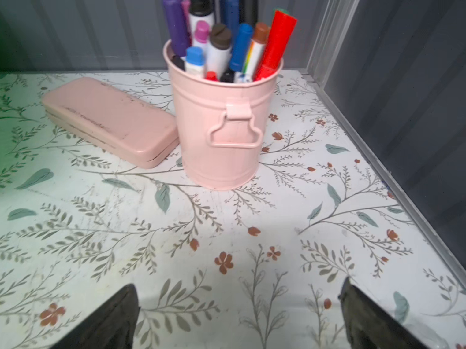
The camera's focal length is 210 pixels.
fingertip line-up move for the pink case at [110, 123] = 0.148 m left, 0.038 m up
